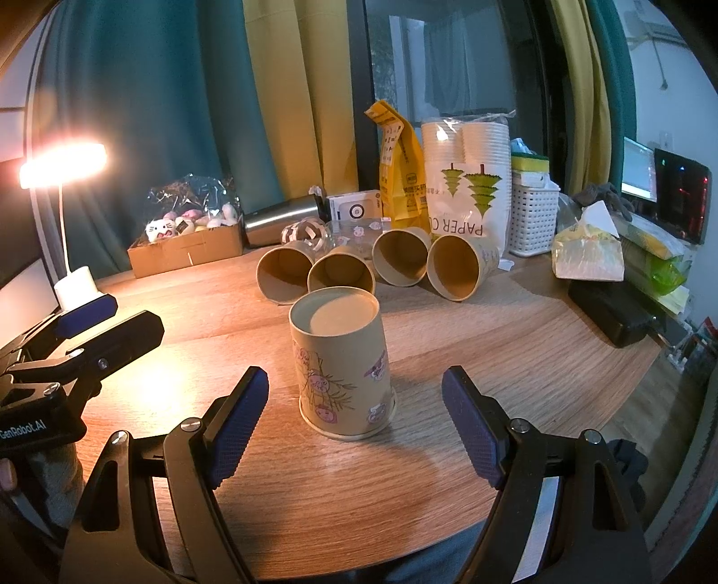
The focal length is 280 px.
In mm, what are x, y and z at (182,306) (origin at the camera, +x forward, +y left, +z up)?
(347, 252, -17)

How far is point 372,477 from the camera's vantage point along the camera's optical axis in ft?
0.47

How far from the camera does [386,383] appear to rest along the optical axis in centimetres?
16.9

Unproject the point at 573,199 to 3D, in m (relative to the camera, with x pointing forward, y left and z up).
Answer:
(0.367, -0.399, 0.174)

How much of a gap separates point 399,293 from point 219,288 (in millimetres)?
271

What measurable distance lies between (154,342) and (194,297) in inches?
11.79

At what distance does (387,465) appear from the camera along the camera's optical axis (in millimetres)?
150

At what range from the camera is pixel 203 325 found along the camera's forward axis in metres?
0.30

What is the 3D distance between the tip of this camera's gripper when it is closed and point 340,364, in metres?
0.02

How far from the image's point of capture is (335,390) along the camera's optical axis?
0.15 m

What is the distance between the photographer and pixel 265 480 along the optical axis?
0.14 metres

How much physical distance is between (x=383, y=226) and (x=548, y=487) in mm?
379

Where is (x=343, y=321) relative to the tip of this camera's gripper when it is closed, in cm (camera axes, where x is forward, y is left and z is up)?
(2.6, 0.8, 2.2)

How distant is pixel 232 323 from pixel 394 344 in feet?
0.62

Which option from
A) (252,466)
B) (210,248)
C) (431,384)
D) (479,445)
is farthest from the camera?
(210,248)

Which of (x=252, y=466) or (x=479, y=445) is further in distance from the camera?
(x=252, y=466)

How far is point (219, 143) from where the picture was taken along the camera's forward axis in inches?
19.52

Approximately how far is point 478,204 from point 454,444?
12.71 inches

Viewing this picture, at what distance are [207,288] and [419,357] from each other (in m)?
0.34

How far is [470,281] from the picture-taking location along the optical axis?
316 millimetres

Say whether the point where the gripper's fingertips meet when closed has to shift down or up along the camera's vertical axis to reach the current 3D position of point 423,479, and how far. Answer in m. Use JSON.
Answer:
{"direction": "down", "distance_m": 0.076}

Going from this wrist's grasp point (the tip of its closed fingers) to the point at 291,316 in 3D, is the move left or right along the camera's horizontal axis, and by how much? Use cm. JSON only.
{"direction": "left", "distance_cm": 3.8}

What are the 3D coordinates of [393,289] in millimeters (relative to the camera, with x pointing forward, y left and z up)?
(346, -48, 6)

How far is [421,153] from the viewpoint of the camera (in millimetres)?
429

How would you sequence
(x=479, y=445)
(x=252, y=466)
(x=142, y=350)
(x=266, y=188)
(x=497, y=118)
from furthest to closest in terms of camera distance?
(x=266, y=188) > (x=497, y=118) > (x=252, y=466) > (x=142, y=350) > (x=479, y=445)

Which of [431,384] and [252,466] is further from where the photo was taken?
[431,384]

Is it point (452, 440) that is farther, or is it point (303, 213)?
point (303, 213)
